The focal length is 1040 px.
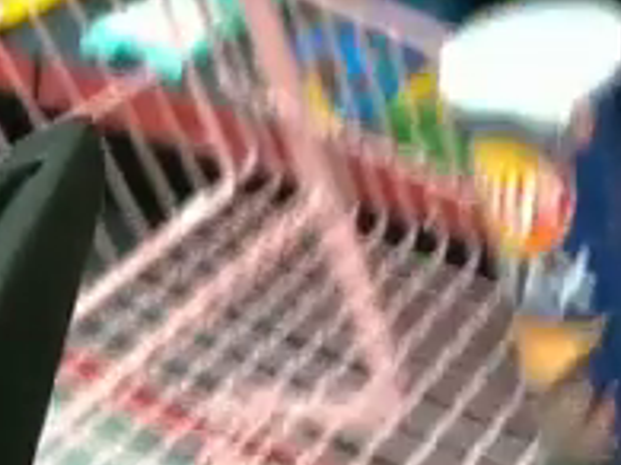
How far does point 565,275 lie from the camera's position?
14.99 inches

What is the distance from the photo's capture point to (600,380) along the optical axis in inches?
16.00

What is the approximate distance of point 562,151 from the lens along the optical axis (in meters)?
0.35

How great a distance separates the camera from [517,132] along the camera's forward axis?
35.1cm

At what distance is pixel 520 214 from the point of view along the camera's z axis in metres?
0.37
